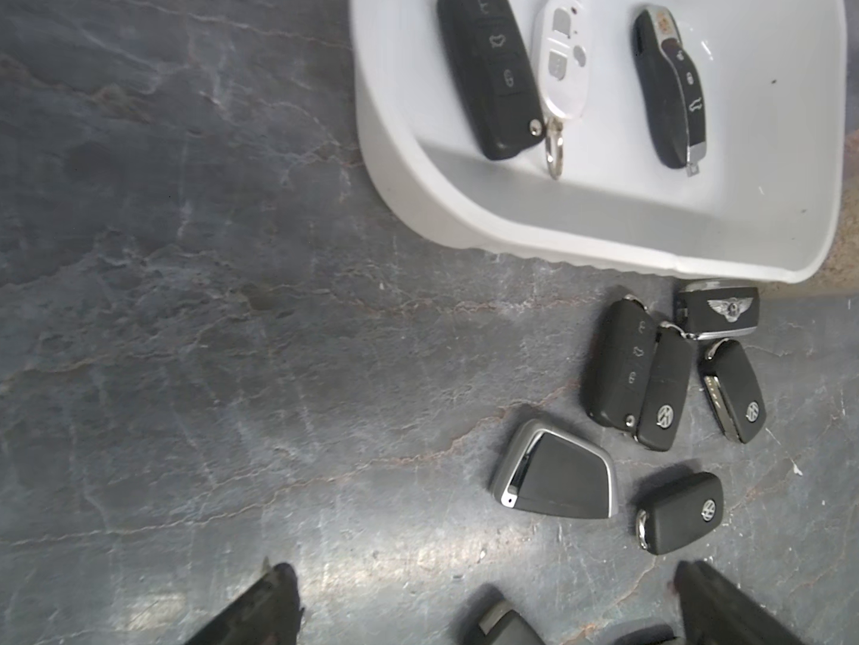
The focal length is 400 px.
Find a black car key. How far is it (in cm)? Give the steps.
Location: (485, 47)
Edge pixels: (454, 81), (527, 59)
Size in pixels = √((527 - 454)² + (81 - 59)²) = 76 px
True size ≈ 3.4 cm
Distance = focal length × true size / size in pixels = 400 × 3.4 / 76 = 17.9 cm
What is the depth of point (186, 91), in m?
0.135
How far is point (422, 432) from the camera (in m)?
0.177
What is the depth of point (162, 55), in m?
0.131
